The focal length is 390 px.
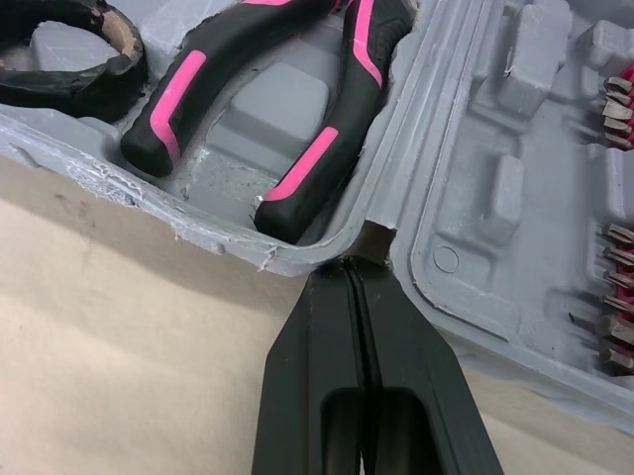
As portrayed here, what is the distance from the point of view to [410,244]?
9.1 centimetres

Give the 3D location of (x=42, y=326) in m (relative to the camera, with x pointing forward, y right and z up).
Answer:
(0.090, -0.064, -0.021)

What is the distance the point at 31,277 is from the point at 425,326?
0.093 meters

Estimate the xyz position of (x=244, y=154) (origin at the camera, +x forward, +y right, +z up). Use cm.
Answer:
(10.9, -2.0, 2.4)

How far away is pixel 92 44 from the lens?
0.360 feet

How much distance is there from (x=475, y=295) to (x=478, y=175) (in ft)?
0.146

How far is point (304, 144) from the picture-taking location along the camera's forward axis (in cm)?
11.2

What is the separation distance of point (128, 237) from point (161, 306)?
21mm

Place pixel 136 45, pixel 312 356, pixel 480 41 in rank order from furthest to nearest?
pixel 480 41 → pixel 136 45 → pixel 312 356

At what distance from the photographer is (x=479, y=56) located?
0.430ft

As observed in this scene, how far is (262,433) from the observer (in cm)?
5.6

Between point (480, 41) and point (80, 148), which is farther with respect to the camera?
point (480, 41)

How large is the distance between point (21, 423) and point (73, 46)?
0.316ft

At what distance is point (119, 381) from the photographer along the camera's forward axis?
3.46 inches

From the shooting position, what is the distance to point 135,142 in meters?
0.091

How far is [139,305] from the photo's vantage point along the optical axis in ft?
0.313

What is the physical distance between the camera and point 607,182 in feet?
0.391

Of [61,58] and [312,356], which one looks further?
[61,58]

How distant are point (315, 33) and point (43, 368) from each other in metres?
0.125

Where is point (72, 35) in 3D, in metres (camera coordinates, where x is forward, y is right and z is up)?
(0.109, -0.068, 0.058)

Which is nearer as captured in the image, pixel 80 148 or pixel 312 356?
pixel 312 356

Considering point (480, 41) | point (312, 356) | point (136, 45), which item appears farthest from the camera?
point (480, 41)

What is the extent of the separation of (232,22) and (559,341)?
0.127m
